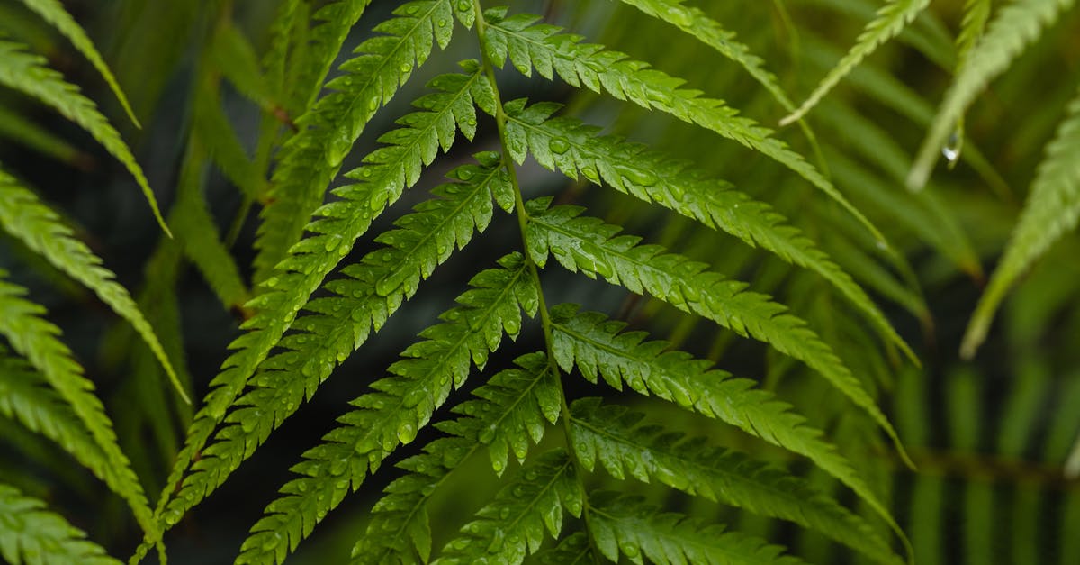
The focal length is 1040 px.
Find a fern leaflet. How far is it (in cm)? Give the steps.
Location: (336, 241)
Endpoints: (157, 511), (475, 66)
Apparent span = √((475 − 157)² + (511 − 66)²) = 547 px
Actual span ≈ 10.0 cm
Depth = focal length × actual span / apparent span = 1040 × 10.0 / 547 = 19.0 cm
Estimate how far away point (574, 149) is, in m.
0.202
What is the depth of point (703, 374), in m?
0.200
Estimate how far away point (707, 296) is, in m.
0.199
